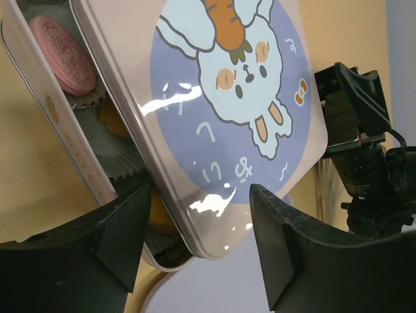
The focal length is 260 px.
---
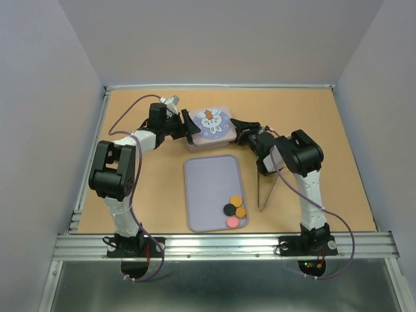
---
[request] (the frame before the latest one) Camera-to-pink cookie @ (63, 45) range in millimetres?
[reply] Around 134 mm
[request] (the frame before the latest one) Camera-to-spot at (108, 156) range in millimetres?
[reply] Around 177 mm
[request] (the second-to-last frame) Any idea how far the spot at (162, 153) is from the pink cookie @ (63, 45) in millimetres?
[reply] Around 78 mm
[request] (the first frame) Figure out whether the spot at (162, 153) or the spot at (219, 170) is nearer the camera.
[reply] The spot at (162, 153)
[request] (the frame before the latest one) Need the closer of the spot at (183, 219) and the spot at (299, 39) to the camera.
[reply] The spot at (183, 219)
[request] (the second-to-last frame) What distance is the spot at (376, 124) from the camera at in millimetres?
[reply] Around 247 mm
